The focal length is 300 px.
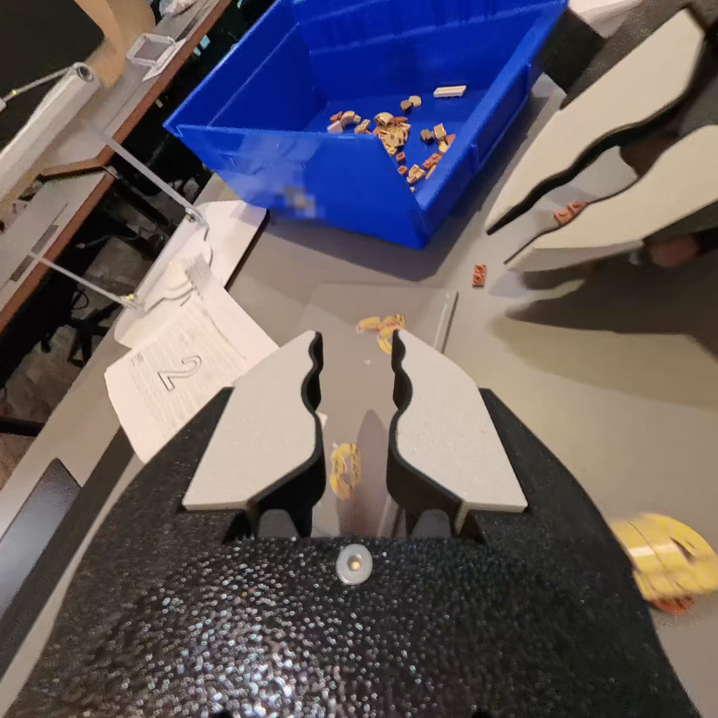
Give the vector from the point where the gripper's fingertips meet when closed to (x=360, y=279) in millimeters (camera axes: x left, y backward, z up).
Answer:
(-2, -119, 58)

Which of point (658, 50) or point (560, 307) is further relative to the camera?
point (560, 307)

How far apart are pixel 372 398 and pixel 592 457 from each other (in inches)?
4.94

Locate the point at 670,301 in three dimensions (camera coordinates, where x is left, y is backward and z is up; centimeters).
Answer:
(-17.0, -16.5, 3.1)

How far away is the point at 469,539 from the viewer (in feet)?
0.20

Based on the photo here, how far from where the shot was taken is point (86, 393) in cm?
37.0

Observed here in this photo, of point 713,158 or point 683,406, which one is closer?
point 713,158

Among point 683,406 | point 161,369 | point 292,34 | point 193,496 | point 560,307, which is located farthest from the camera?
point 292,34

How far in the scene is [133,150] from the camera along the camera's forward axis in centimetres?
159.1

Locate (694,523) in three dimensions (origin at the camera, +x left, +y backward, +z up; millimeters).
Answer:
(-145, -130, -71)

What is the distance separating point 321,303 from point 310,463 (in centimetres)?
21.1

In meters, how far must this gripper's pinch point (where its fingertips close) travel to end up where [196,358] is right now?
0.22

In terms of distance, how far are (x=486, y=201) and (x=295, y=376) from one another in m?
0.23

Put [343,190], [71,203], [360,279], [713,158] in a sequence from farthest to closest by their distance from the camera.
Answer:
[71,203] > [360,279] > [343,190] > [713,158]

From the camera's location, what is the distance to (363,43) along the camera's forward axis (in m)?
0.32

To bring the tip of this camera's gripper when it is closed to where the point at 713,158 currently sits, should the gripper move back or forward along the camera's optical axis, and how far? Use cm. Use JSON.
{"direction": "back", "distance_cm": 3.3}

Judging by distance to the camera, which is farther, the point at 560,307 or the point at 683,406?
the point at 560,307

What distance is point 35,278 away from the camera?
1.08m

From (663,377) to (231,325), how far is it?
1.048 feet

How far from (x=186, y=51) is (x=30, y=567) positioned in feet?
6.04

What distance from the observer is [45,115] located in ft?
0.88

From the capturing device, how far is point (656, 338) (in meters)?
0.16

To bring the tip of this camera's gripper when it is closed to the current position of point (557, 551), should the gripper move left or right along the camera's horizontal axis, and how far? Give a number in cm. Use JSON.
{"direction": "right", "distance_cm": 3.7}

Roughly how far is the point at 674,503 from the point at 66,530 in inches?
18.01

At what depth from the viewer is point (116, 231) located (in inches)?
50.72

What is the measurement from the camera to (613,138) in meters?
0.13

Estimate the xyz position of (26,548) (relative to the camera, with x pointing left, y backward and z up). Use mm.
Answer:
(332, -301, -189)
